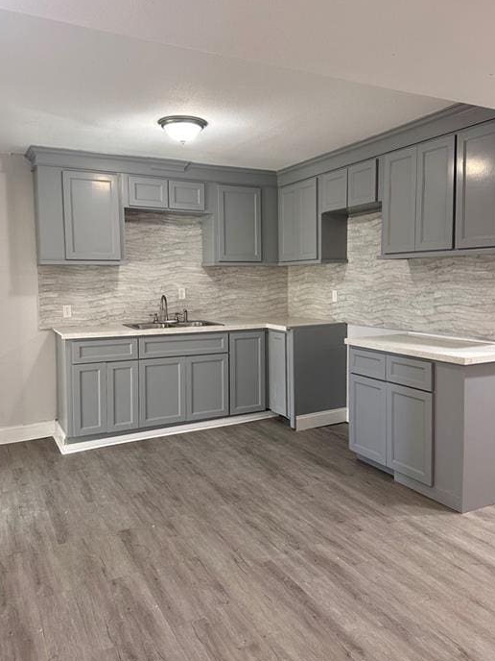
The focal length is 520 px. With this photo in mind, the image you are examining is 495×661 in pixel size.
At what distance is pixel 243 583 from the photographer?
236cm

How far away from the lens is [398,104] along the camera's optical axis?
3109 mm

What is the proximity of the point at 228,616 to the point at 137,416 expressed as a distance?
239cm

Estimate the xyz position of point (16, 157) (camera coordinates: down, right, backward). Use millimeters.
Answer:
(-1435, -1910, -4290)

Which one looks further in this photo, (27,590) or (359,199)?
(359,199)

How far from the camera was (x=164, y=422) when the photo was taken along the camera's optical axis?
175 inches

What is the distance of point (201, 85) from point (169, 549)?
2425 mm

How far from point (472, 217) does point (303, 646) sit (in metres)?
2.48

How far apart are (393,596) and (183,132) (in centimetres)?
285

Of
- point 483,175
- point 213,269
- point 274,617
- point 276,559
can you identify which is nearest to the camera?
point 274,617

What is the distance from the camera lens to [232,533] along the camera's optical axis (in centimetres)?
281

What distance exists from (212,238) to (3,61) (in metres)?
2.64

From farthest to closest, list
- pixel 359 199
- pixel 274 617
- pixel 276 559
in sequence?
pixel 359 199
pixel 276 559
pixel 274 617

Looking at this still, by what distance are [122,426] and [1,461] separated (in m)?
0.91

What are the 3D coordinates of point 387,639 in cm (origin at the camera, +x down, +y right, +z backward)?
(116, 53, -197)

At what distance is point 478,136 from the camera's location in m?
3.06

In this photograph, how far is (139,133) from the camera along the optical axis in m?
3.69

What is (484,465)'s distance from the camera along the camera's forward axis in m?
3.02

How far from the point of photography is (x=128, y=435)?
435 cm

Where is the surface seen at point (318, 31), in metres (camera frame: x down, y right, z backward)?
(-1.02, 0.24, -1.75)

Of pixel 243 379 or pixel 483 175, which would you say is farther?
pixel 243 379

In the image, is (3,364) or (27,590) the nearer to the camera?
(27,590)

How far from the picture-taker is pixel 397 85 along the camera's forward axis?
90.2 inches
